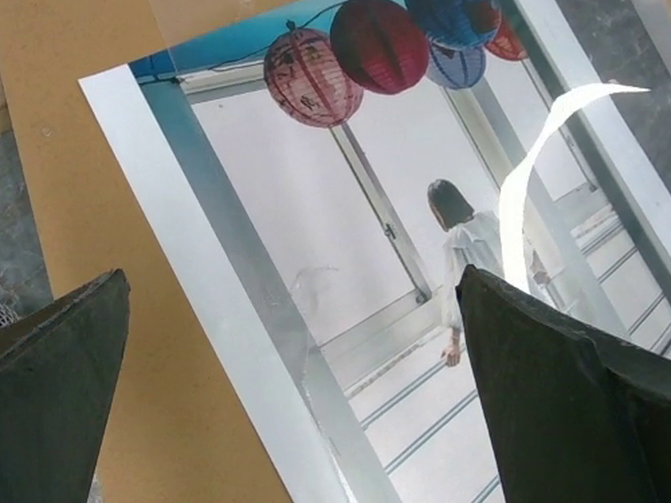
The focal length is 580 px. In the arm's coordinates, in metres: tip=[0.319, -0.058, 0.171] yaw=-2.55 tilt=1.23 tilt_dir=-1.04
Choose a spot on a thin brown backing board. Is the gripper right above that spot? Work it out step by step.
Thin brown backing board: at (188, 478)
Spot straight below the gripper: (245, 348)
Error right in the picture: about -0.024 m
Error up in the picture: about -0.057 m
Picture right, in the arm's axes = (cos(yaw), sin(yaw)) = (cos(-2.55), sin(-2.55)) = (-0.830, -0.558)
Picture up, in the arm's axes = (-sin(yaw), cos(yaw)) = (0.558, -0.830)
Move = error right * picture right + error up * picture up = -0.024 * (-0.830, -0.558) + (-0.057) * (0.558, -0.830) = (-0.012, 0.061) m
Target = tip + move = (0.319, -0.058) + (-0.012, 0.061) = (0.307, 0.003) m
Distance to move = sqrt((-0.012)^2 + 0.061^2) = 0.062 m
Lined up (within 0.02 m)? 0.062 >= 0.02, so no
